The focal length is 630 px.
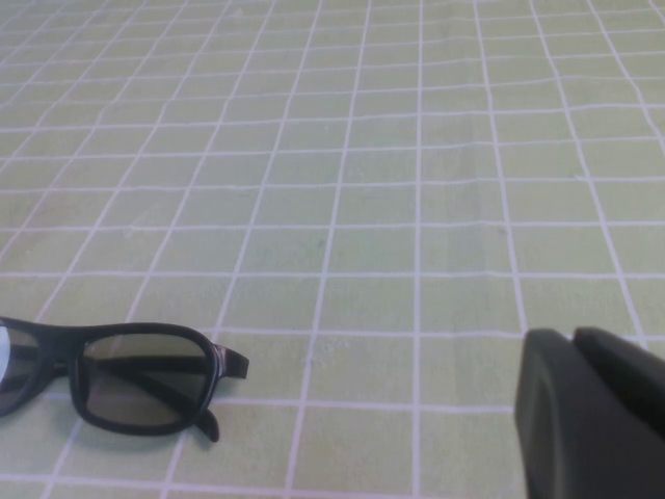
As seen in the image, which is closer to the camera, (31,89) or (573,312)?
(573,312)

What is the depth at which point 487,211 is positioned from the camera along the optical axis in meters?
0.389

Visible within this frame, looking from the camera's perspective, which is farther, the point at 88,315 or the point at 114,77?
the point at 114,77

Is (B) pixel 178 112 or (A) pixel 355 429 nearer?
(A) pixel 355 429

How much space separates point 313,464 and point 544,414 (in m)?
0.176

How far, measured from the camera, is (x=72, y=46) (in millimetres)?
671

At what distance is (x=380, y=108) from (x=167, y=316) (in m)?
0.261

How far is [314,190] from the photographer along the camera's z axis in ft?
1.395

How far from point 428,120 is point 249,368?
0.266 metres

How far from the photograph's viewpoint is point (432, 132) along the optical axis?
1.545 feet

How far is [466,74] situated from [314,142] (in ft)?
0.524

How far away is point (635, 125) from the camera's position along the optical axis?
1.476 ft

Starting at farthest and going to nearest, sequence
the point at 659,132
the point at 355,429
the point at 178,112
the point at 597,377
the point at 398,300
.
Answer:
the point at 178,112 > the point at 659,132 > the point at 398,300 > the point at 355,429 > the point at 597,377

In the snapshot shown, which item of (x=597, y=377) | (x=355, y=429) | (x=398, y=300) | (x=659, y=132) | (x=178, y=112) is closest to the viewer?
(x=597, y=377)

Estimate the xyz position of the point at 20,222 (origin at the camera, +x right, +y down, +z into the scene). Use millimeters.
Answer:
(-207, -27, 425)

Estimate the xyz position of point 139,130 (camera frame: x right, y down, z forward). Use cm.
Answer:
(-15.5, -10.8, 51.5)

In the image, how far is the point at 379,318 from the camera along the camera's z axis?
326 millimetres

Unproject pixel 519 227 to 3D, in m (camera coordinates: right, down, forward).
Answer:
(0.111, -0.021, 0.374)

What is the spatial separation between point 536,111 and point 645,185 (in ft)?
0.380

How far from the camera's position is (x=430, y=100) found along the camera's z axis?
512 millimetres

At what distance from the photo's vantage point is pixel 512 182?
410 millimetres

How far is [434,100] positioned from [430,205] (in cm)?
14.8

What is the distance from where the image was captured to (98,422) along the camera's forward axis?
286 mm
